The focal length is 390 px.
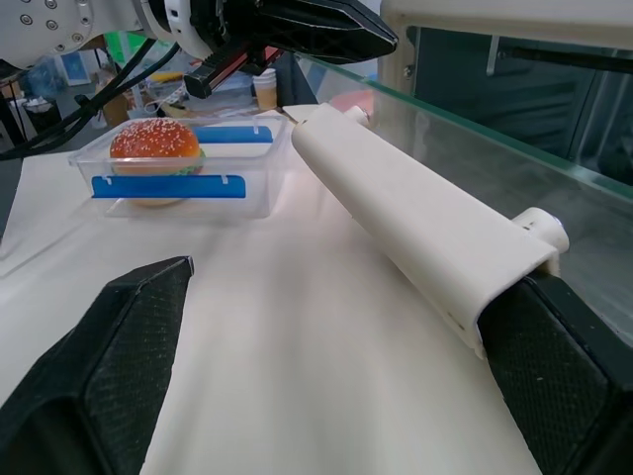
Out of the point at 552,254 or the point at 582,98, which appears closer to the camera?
the point at 552,254

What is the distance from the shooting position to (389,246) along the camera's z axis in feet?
0.38

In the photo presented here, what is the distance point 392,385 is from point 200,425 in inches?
4.07

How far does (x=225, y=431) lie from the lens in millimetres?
194

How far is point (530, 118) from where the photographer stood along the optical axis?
30.6 cm

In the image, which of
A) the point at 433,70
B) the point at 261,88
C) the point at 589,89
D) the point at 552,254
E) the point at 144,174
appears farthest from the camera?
the point at 261,88

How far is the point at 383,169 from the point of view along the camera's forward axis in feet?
0.42

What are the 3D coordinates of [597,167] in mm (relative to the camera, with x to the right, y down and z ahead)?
(242, -56, 327)

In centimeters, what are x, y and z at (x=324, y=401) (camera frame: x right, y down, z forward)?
(0.7, 8.9, 20.8)

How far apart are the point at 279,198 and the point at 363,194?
29.2 centimetres

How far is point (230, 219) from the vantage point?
1.263 ft

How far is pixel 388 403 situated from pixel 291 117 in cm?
52.9

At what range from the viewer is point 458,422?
194 mm

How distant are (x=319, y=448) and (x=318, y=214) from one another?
0.23 meters

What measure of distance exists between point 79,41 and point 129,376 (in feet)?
0.84

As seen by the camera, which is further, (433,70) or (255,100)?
(255,100)

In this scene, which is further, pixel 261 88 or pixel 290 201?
pixel 261 88

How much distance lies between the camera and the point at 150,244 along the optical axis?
351mm

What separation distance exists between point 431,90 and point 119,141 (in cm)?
29.7

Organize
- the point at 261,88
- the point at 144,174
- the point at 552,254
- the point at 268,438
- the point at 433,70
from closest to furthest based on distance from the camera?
the point at 552,254 < the point at 268,438 < the point at 433,70 < the point at 144,174 < the point at 261,88

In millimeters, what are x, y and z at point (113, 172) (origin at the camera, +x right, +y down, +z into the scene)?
(-184, -57, 363)

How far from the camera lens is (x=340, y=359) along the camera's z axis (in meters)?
0.23

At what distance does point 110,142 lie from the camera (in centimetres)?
39.5
